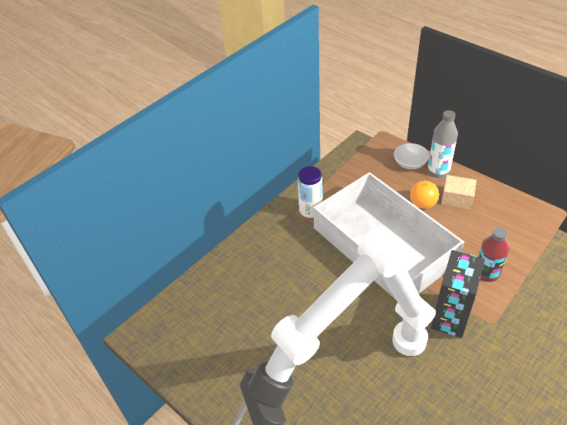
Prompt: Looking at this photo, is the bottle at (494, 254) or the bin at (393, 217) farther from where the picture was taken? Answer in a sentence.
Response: Of the bottle at (494, 254) and the bin at (393, 217), the one sitting further away is the bin.

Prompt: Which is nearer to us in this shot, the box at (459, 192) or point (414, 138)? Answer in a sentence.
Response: In the depth comparison of the box at (459, 192) and point (414, 138), the closer one is the box at (459, 192).

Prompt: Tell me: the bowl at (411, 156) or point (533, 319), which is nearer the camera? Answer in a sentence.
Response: Comparing the bowl at (411, 156) with point (533, 319), the nearer to the camera is point (533, 319).

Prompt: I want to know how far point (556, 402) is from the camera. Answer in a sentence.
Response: Point (556, 402) is at a depth of 1.15 m.

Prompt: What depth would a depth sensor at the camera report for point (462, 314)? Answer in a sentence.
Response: The camera sees point (462, 314) at a depth of 1.20 m.

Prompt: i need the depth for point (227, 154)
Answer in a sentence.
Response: The z-distance from the camera to point (227, 154) is 1.59 m.

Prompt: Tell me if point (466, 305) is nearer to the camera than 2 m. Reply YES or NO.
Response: YES

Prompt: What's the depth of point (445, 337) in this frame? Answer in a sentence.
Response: The scene depth at point (445, 337) is 1.27 m.

